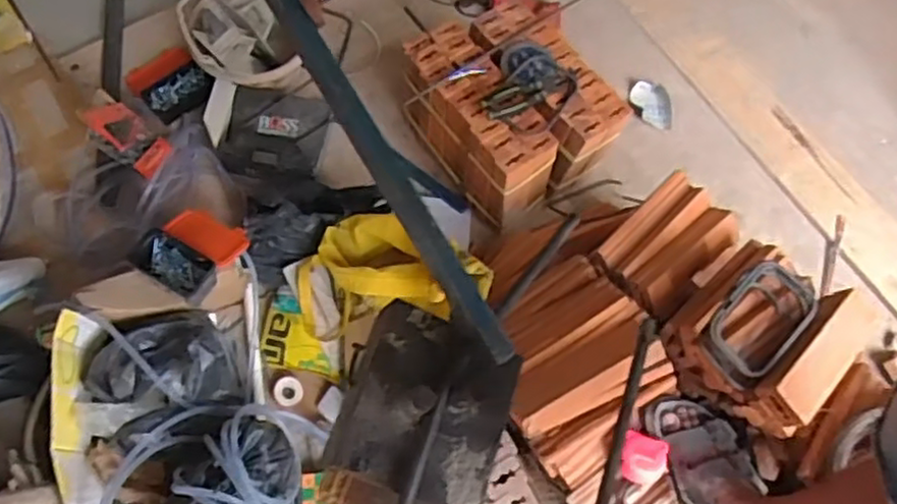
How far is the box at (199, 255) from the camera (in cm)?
120.4
